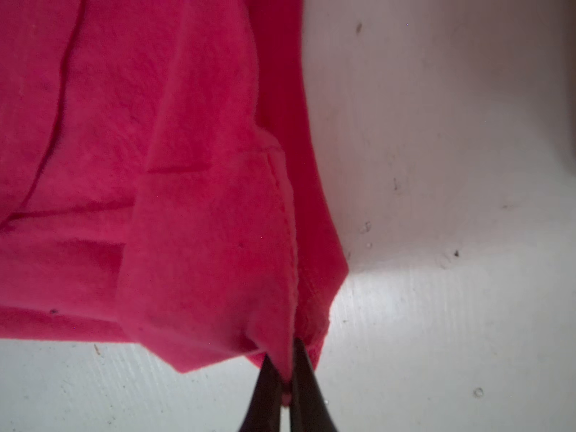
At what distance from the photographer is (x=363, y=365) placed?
0.416 feet

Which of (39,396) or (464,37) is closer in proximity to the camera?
(464,37)

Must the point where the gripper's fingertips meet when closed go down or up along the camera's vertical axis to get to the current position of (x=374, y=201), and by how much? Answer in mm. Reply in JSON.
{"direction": "up", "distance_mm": 55}

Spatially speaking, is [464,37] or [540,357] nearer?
[464,37]

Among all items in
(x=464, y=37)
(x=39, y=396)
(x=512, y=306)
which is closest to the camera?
(x=464, y=37)

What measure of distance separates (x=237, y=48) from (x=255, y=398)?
10.8cm

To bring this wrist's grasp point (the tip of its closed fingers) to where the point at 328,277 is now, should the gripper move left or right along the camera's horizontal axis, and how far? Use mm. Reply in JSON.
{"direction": "right", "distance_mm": 21}

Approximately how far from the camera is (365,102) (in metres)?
0.097

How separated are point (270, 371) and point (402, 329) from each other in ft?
0.248

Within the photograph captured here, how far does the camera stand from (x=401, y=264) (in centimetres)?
11.1

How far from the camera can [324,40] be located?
9.3cm

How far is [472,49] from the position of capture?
0.288ft

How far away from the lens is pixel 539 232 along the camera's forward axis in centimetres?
10.0

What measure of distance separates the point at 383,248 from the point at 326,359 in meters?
0.064

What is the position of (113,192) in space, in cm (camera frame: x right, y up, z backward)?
(-7.6, 1.0, -10.5)

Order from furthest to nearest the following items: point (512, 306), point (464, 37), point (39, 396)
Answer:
point (39, 396) → point (512, 306) → point (464, 37)

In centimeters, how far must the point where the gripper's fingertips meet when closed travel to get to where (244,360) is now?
5.4

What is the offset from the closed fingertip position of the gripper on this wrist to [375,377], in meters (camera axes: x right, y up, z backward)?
(0.047, -0.029, -0.032)

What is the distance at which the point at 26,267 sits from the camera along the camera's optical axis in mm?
115

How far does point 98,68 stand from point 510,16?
15.5 centimetres

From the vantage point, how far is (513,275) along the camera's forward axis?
0.106 meters

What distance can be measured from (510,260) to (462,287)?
2.1cm

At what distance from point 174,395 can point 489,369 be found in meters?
0.172

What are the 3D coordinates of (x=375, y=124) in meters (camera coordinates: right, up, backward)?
(0.035, 0.035, -0.098)

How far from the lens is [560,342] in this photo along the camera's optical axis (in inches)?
4.33

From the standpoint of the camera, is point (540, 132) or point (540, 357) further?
point (540, 357)

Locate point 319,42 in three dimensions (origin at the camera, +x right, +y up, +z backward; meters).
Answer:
(0.012, 0.063, -0.093)
